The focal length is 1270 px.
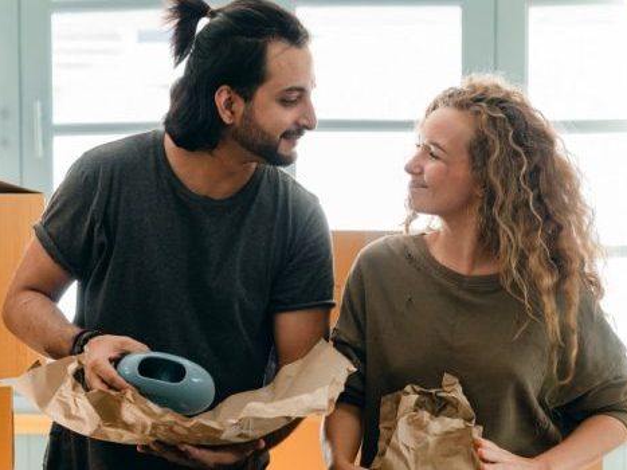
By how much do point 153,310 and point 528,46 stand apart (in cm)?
189

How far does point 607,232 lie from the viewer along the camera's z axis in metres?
3.47

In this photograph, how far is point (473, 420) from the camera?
5.85ft

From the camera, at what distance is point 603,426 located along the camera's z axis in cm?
194

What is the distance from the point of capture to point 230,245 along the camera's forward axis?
186cm

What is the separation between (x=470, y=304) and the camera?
1924mm

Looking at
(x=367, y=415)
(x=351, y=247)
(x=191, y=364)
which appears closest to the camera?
(x=191, y=364)

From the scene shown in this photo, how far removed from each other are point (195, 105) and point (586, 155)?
1.85 metres

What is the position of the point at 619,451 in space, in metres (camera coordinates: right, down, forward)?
(0.81, 0.57, 3.41)

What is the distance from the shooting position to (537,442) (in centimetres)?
194

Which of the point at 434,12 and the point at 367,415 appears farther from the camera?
the point at 434,12

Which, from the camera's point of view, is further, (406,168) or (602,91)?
(602,91)

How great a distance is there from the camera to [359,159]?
3474mm

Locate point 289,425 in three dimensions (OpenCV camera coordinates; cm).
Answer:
(-3, 26, 172)

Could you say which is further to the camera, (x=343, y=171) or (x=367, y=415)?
(x=343, y=171)

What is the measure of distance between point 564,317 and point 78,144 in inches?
74.6

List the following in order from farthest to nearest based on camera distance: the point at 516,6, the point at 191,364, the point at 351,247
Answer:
the point at 516,6
the point at 351,247
the point at 191,364

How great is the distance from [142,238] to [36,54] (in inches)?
67.5

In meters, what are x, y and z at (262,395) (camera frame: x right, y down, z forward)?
(-0.07, 0.23, 1.79)

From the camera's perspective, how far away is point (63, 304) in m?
3.46

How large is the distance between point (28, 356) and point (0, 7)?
1307 millimetres

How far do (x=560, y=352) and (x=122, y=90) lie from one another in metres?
1.86

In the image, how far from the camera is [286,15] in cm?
187
